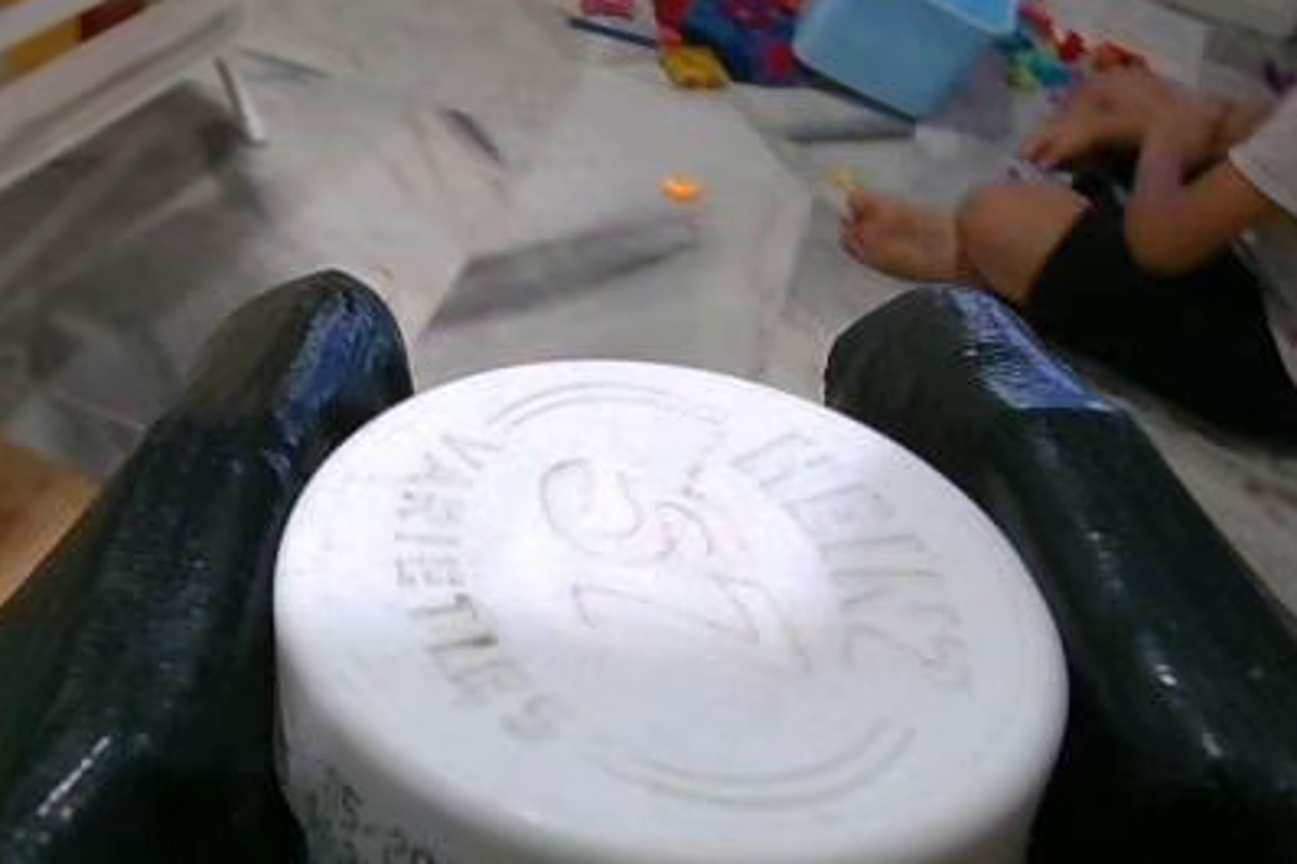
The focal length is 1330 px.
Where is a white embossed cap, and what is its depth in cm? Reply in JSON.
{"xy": [669, 650], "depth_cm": 6.1}
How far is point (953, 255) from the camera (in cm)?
139.7
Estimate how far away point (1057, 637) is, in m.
0.06
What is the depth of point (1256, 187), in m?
1.19
